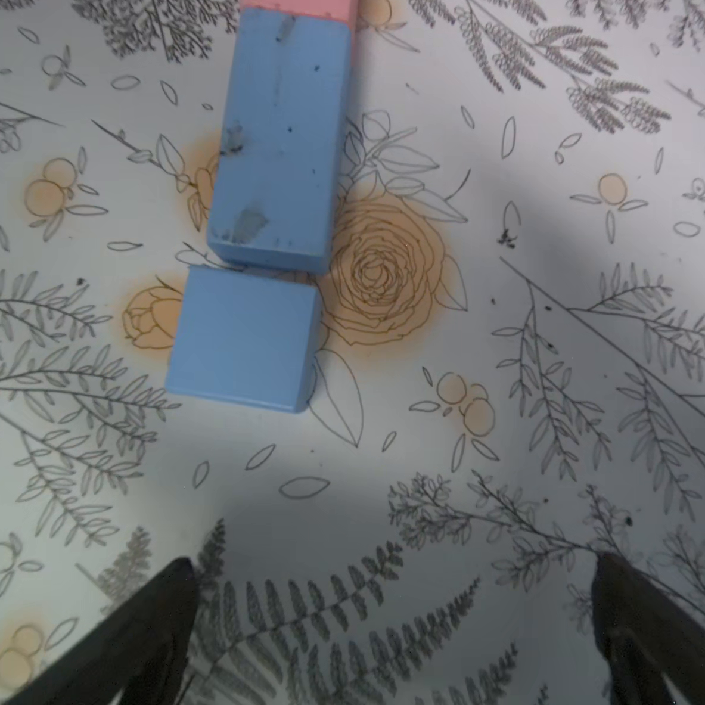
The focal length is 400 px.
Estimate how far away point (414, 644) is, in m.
0.105
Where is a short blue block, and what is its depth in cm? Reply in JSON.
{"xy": [244, 337], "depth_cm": 9.6}
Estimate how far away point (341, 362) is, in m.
0.112
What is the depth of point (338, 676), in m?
0.103
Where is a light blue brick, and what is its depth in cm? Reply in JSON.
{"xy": [278, 133], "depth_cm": 10.3}
